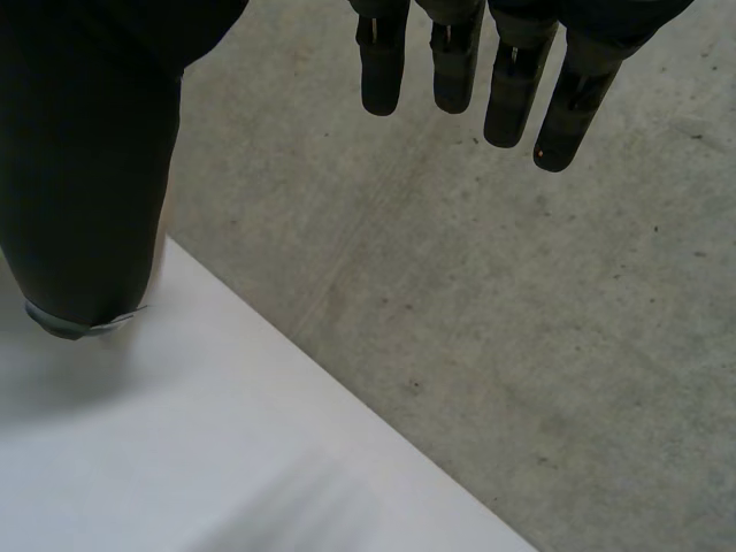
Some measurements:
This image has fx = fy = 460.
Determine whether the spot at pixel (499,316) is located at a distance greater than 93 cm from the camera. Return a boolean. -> false
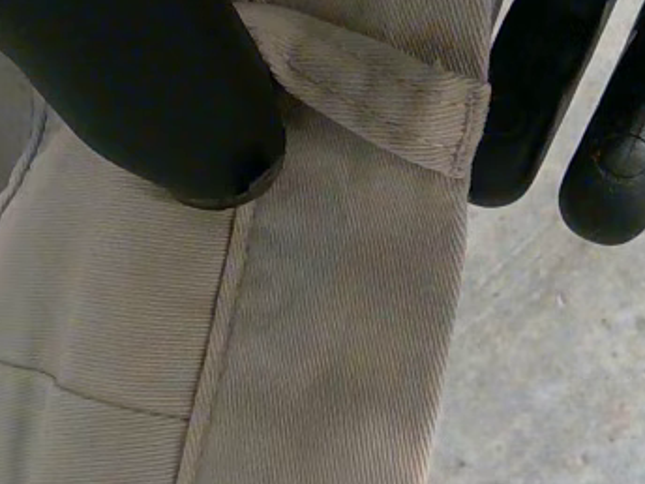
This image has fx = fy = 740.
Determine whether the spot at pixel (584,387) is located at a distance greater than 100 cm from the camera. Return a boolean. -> false
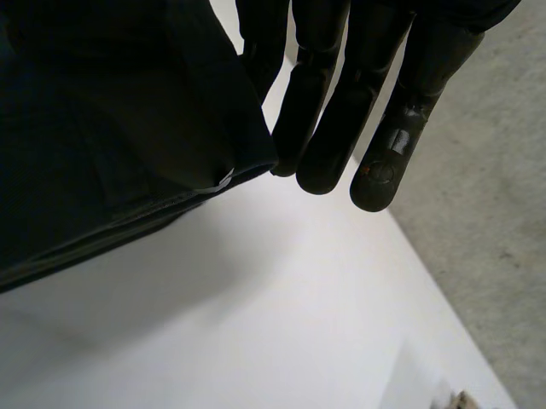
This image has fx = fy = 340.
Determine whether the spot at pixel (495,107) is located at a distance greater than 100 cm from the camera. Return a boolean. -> false
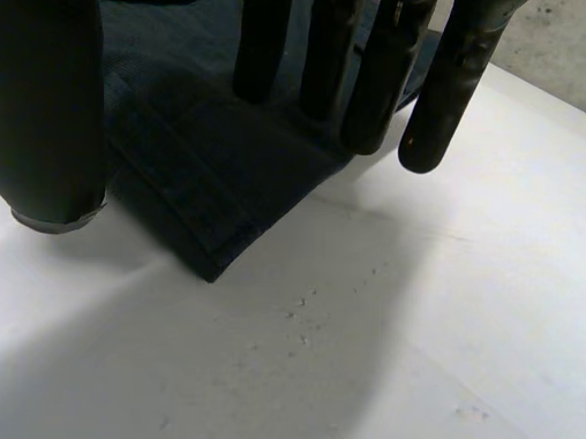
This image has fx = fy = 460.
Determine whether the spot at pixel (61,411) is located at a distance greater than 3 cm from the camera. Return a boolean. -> true
